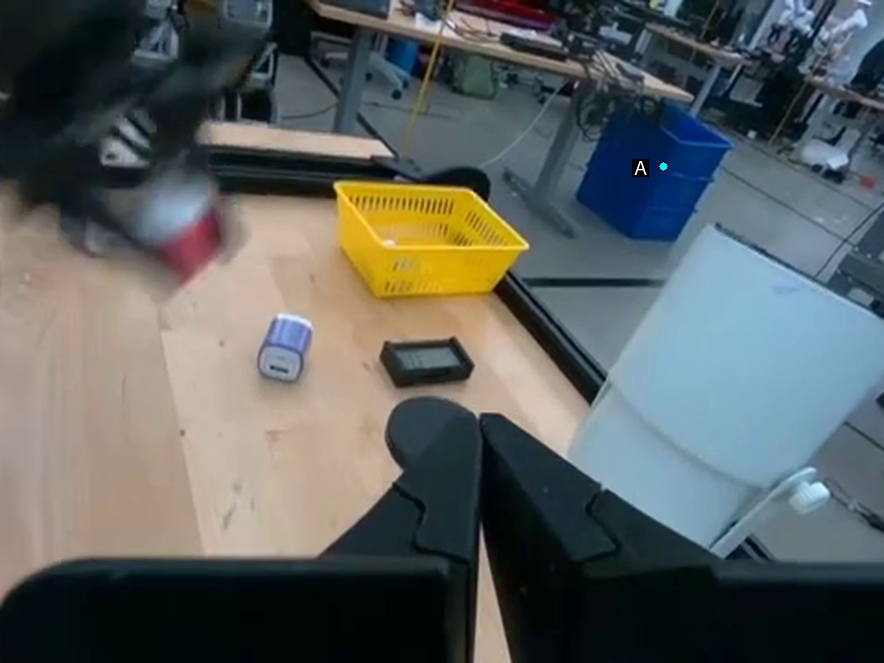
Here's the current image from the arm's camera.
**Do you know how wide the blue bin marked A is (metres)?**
roughly 0.59 m

